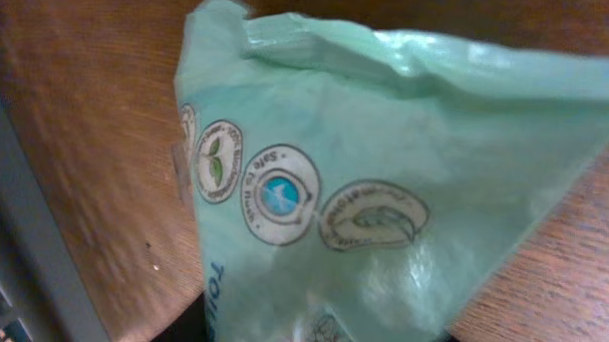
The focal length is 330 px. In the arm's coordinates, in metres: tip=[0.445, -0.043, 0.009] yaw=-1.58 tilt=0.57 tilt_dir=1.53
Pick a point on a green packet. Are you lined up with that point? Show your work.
Green packet: at (391, 145)
Where the gripper would land: (326, 252)
Gap right in the picture ≈ 0.021 m
Gap up in the picture ≈ 0.046 m
Picture right, in the arm's axes = (cos(yaw), sin(yaw)) = (cos(-1.58), sin(-1.58)) = (-0.009, -1.000)
Picture up, in the arm's axes = (-sin(yaw), cos(yaw)) = (1.000, -0.009)
Move = gap right * picture right + gap up * picture up = 0.021 * (-0.009, -1.000) + 0.046 * (1.000, -0.009) = (0.046, -0.021) m
Target = tip + move = (0.445, -0.043) + (0.046, -0.021) = (0.491, -0.064) m
Length of the move = sqrt(0.046^2 + (-0.021)^2) = 0.051 m
Lined up (within 0.02 m)? 0.051 >= 0.02, so no
